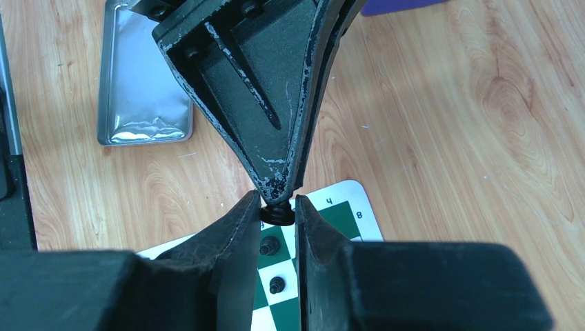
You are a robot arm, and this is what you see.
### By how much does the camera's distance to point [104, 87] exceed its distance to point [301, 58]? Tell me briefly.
Roughly 248 mm farther from the camera.

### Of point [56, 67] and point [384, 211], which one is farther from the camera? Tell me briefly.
The more distant is point [56, 67].

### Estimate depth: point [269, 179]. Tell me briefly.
Point [269, 179] sits about 132 mm away.

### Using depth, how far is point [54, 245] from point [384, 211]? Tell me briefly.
381 mm or so.

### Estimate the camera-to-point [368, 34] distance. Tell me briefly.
It's roughly 324 mm from the lens.

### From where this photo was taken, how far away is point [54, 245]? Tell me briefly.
Approximately 349 mm.

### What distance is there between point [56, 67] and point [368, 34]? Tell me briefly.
~397 mm

